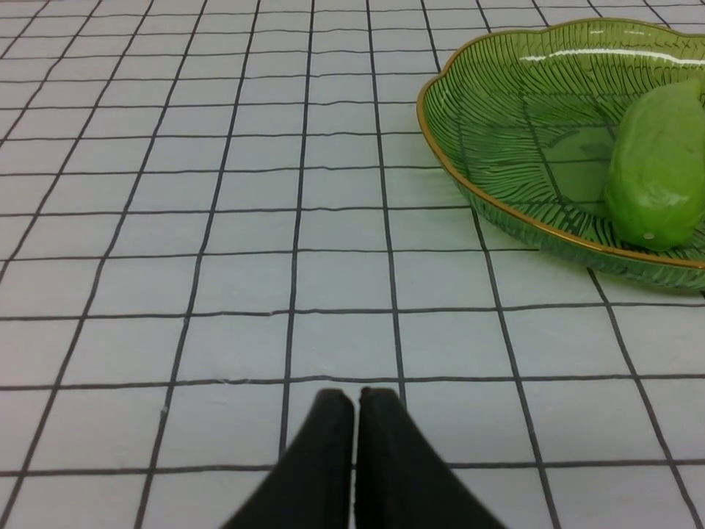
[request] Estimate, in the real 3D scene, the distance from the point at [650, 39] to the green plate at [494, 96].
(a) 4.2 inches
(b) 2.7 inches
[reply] (a)
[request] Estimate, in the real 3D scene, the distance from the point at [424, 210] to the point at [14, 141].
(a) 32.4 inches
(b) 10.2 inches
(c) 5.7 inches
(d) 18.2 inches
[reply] (b)
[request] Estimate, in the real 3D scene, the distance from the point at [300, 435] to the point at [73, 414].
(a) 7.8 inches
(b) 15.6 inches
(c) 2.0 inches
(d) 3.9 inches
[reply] (a)
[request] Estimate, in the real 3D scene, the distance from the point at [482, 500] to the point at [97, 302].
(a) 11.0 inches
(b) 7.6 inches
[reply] (b)
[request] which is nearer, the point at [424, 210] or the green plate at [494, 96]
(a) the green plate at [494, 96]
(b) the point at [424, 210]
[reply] (b)
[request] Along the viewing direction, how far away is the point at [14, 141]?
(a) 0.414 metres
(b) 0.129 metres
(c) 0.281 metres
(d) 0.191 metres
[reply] (a)
